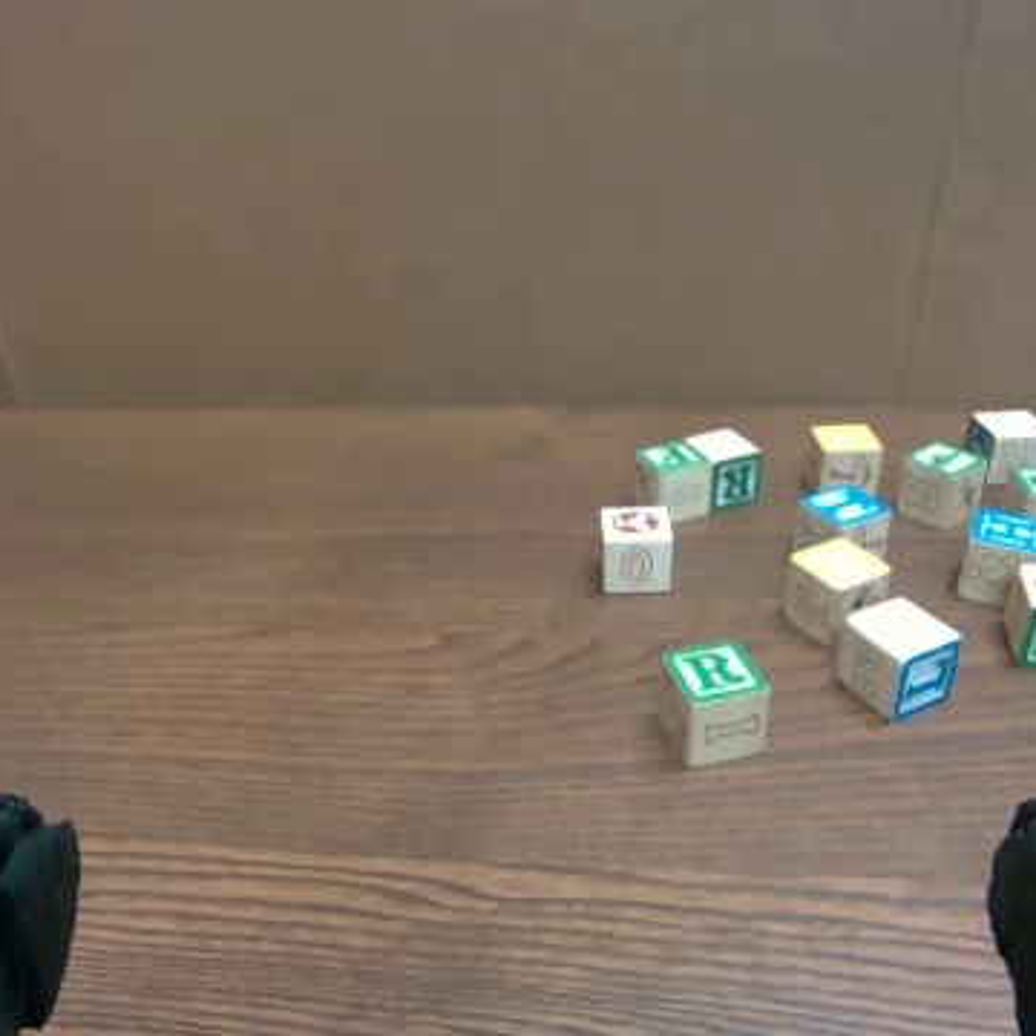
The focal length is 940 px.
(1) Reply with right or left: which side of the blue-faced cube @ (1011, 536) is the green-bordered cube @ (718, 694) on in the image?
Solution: Left
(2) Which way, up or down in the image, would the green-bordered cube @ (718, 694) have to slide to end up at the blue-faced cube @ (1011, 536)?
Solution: Up
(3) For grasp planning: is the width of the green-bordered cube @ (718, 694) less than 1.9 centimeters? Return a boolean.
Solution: False
